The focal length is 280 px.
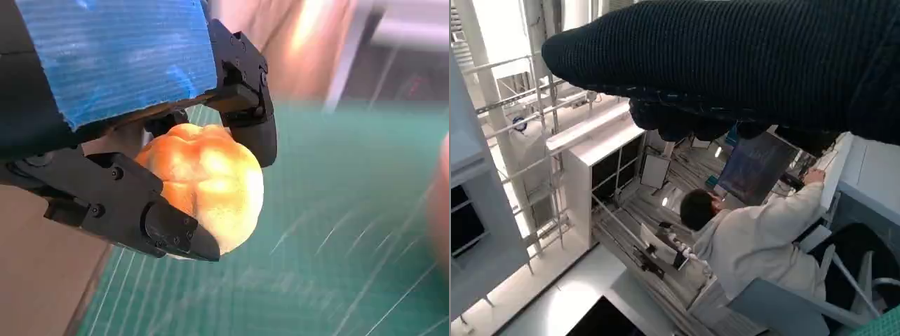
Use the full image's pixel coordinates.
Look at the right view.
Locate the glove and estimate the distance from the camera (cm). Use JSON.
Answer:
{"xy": [746, 63], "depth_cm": 6.0}

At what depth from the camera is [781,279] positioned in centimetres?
100.2

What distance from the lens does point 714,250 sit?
1104 millimetres

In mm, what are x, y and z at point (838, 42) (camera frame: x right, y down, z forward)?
(30, -23, 51)

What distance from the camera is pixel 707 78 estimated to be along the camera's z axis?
0.064m

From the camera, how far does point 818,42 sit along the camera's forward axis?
5.3 cm

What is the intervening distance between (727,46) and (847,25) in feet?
0.072

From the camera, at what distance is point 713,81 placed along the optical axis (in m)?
0.064

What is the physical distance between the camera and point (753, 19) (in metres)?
0.058

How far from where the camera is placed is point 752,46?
5.8cm

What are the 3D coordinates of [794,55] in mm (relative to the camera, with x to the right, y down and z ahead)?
(23, -22, 55)

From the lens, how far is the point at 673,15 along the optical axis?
0.064 metres

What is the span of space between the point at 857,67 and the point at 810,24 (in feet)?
0.039
